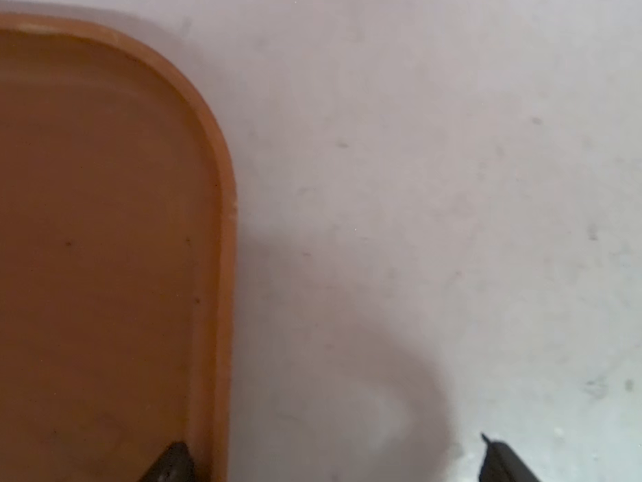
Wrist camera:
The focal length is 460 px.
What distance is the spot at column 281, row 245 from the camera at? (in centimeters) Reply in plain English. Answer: Looking through the camera, the spot at column 281, row 245 is about 10.3 centimeters away.
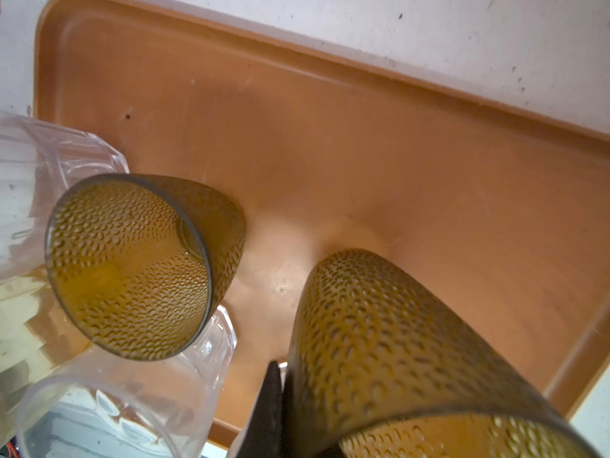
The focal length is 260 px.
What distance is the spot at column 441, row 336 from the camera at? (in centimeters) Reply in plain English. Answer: Looking through the camera, the spot at column 441, row 336 is about 6.7 centimeters away.
